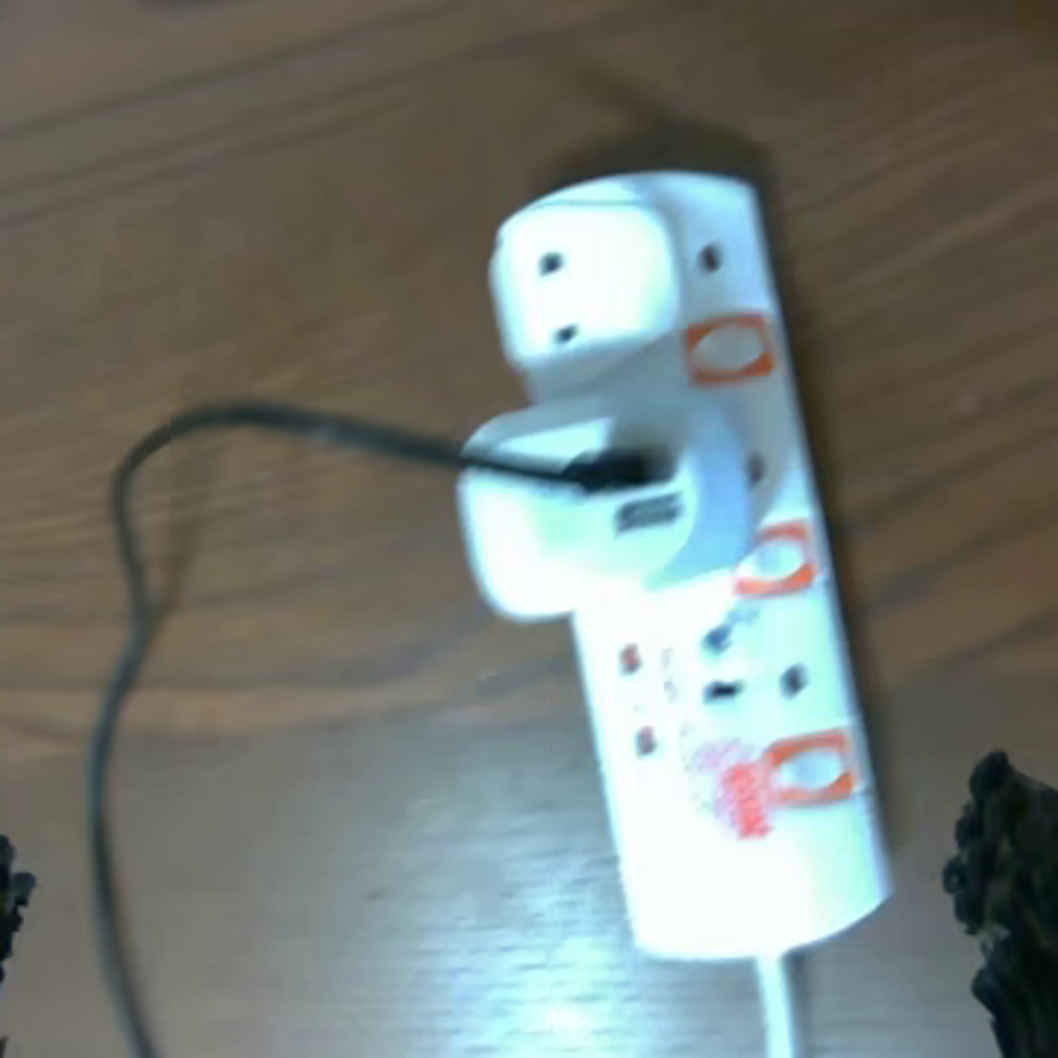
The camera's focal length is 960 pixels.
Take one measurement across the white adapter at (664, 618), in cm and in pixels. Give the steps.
Actual size ≈ 20.6 cm
Edges: (573, 185), (735, 956)
Apparent size = √((735 − 573)² + (956 − 185)²) = 788 px
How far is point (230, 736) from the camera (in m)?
0.332
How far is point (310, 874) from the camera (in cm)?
32.5
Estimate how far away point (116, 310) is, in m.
0.337
